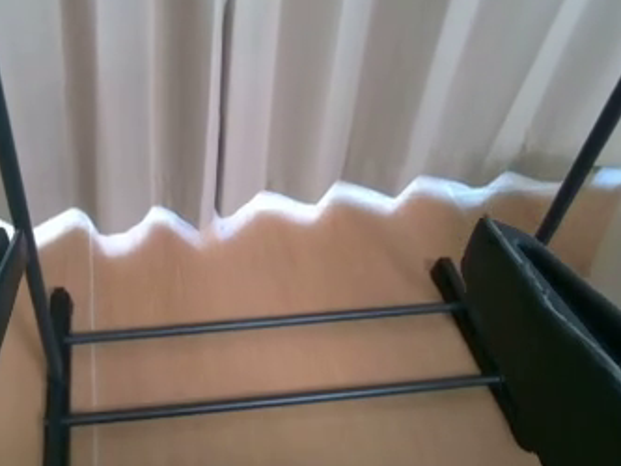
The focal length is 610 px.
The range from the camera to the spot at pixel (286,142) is 49.9 in.
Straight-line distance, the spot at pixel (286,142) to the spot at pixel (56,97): 18.1 in.
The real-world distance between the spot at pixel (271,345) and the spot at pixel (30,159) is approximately 22.6 in.
